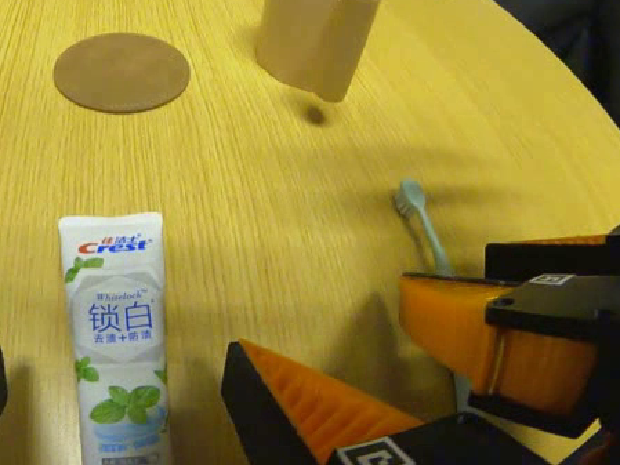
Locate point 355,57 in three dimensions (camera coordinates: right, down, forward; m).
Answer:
(0.033, -0.108, 0.234)

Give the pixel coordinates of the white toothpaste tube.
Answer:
(118,370)

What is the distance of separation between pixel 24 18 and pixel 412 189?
302 millimetres

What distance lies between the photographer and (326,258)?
211mm

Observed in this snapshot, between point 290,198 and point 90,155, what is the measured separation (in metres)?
0.104

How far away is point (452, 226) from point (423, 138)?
0.072m

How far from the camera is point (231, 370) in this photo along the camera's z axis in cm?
14.8

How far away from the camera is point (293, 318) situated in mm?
189

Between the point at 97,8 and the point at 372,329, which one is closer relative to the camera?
the point at 372,329

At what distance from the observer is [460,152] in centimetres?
29.4

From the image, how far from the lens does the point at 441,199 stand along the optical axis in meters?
0.261

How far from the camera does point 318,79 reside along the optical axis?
0.246 metres

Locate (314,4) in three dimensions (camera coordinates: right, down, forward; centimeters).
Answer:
(1.4, -14.3, 22.5)

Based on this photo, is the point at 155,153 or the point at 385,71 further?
the point at 385,71

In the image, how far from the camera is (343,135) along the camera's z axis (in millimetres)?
261

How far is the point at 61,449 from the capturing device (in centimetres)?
12.8

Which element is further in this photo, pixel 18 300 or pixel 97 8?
pixel 97 8
